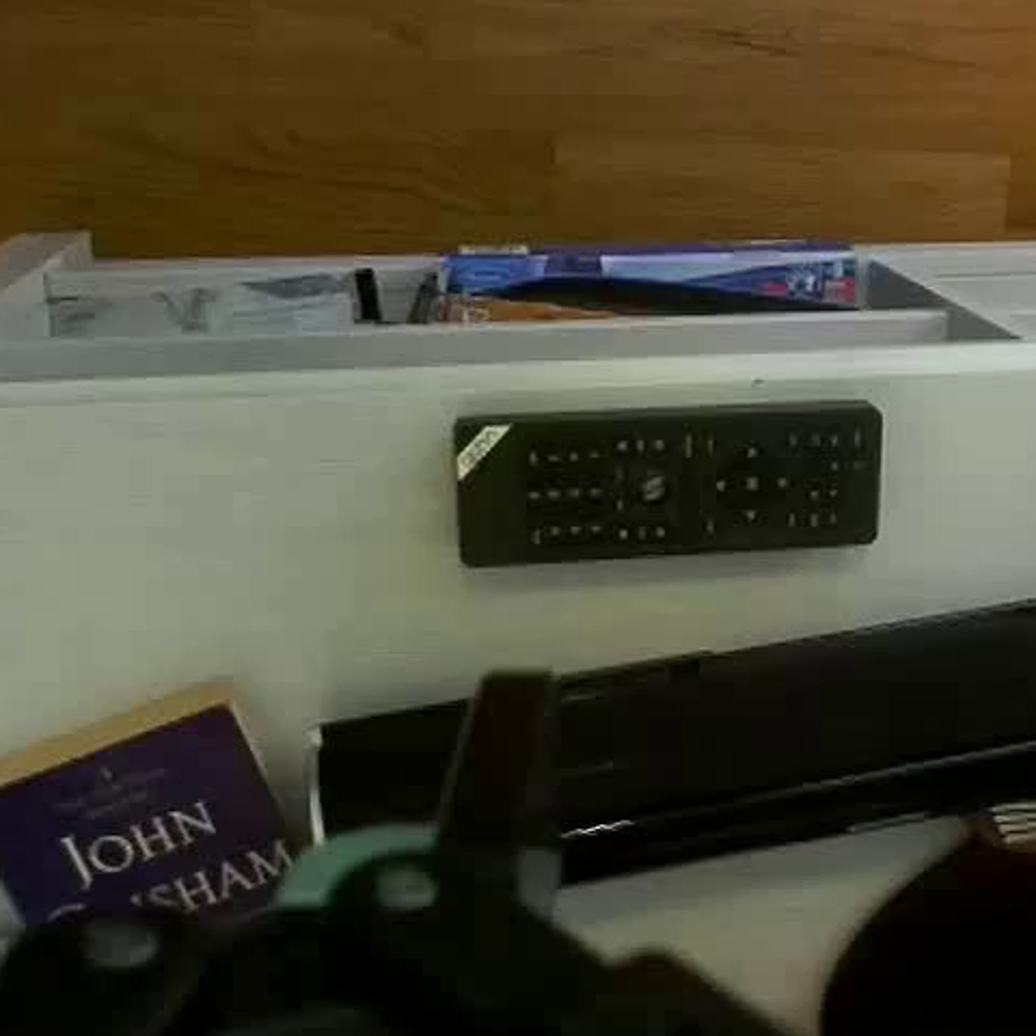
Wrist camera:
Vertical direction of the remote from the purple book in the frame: up
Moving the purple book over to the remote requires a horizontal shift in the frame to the right.
